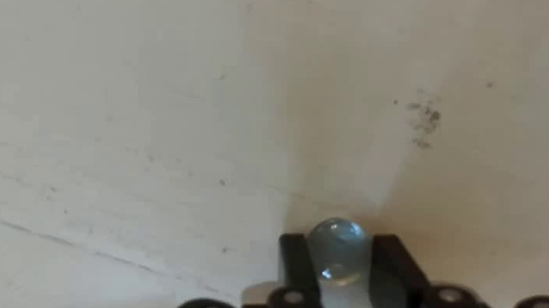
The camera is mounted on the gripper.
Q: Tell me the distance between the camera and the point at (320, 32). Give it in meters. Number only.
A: 0.160
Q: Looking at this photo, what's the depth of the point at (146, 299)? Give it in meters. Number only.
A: 0.167
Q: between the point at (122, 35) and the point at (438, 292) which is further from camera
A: point at (122, 35)
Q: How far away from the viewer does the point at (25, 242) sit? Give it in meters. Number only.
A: 0.162
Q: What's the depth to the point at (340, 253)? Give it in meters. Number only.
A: 0.166
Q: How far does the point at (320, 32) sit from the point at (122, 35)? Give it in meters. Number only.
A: 0.054
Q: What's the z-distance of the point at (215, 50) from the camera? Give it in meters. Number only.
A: 0.158
